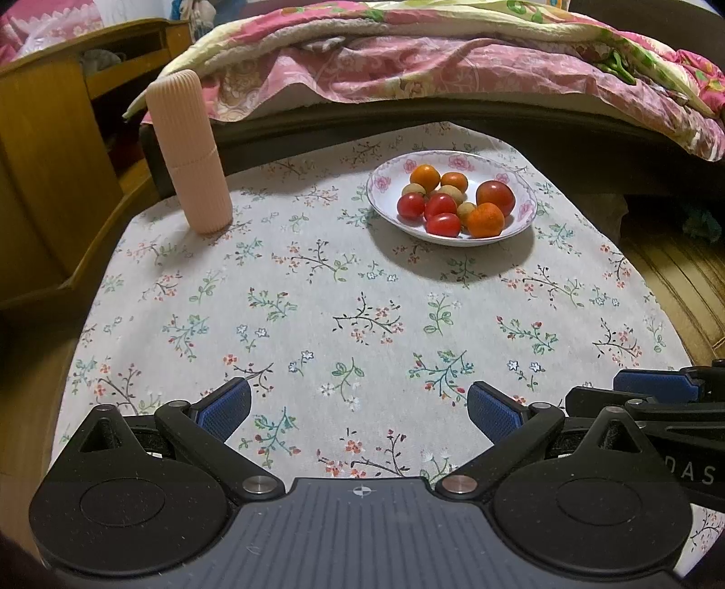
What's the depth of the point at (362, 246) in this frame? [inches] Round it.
13in
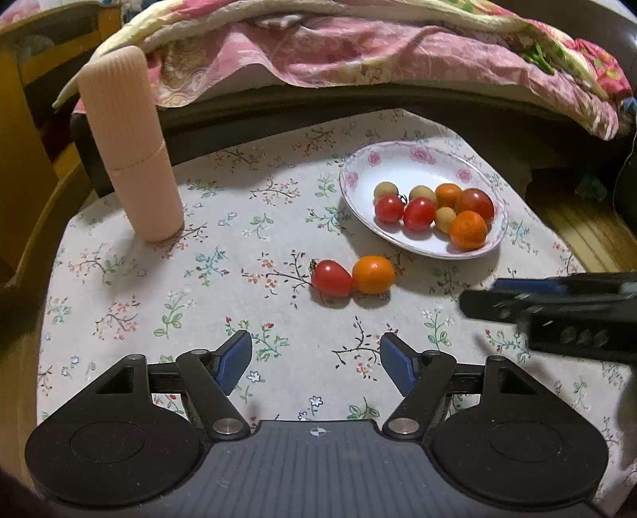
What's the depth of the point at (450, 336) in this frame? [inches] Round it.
9in
